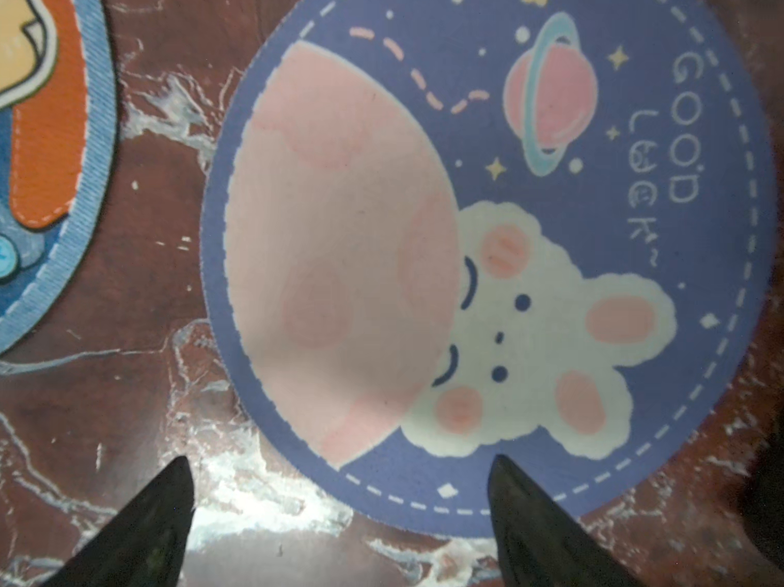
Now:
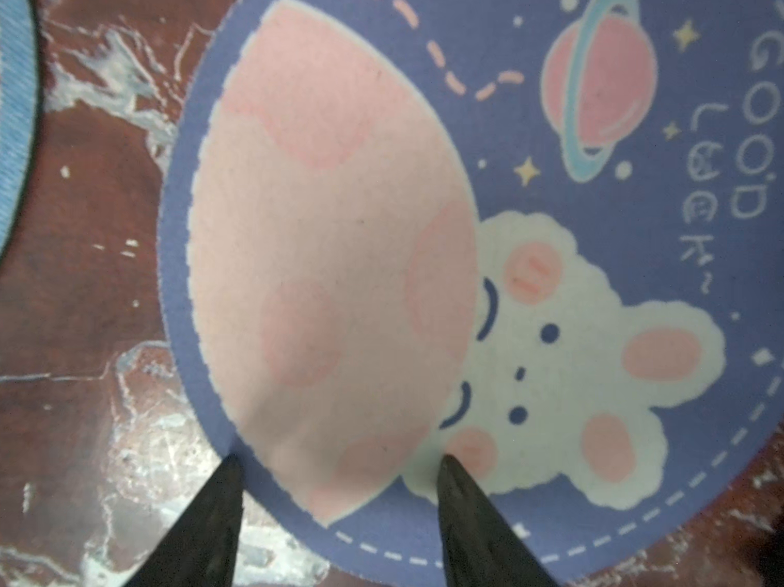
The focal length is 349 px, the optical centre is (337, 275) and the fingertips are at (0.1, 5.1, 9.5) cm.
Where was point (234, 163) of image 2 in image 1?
[261, 168]
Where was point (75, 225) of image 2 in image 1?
[142, 227]
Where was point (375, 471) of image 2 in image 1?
[378, 422]
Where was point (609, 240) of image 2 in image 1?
[567, 223]
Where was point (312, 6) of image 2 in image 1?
[321, 46]
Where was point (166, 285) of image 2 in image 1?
[206, 266]
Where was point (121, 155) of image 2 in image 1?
[178, 170]
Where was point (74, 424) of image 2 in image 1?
[138, 391]
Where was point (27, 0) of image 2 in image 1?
[110, 58]
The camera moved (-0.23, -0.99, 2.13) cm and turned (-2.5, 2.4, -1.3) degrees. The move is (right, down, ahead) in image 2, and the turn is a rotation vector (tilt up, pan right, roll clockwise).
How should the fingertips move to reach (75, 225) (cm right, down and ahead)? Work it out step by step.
Same point in image 1: (142, 227)
Lens distortion: small
Corrected for the turn = (142, 227) rotated by (2.5, -2.4, 1.3) degrees = (122, 205)
Shift in x = 122 - 75 = 47 px
Pixels from centre = 122 - 337 = -215 px
Depth = (focal length * move right - pixels from centre * move ahead) / shift = (349 * (-0.23) - (-215) * 2.13) / 47 = (-80.27 - (-457.95)) / 47 = 377.68 / 47 = 8.0 cm
Right of the camera = (x - centre x) * depth / focal length = (75 - 337) * 8.0 / 349 = -6.0 cm
Down from the camera = (y - centre y) * depth / focal length = (225 - 275) * 8.0 / 349 = -1.1 cm
Offset = (right, down, depth) - fingertips = (-6.0, -1.1, 8.0) - (0.1, 5.1, 9.5) = (-6.1, -6.2, -1.5) cm
Between the fingers? no
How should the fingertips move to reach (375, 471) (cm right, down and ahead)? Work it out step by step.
Same point in image 1: (378, 422)
Lens distortion: small
Corrected for the turn = (378, 422) rotated by (2.5, -2.4, 1.3) degrees = (360, 405)
Shift in y = 405 - 471 = -66 px
Pixels from centre = 405 - 275 = 130 px
Depth = (focal length * move down - pixels from centre * move ahead) / shift = (349 * (-0.99) - 130 * 2.13) / (-66) = (-345.51 - 276.9) / (-66) = -622.41 / (-66) = 9.4 cm
Right of the camera ≈ 1.0 cm
Down from the camera ≈ 5.0 cm
Offset = (right, down, depth) - fingertips = (1.0, 5.0, 9.4) - (0.1, 5.1, 9.5) = (0.9, -0.1, -0.1) cm
Between the fingers? yes
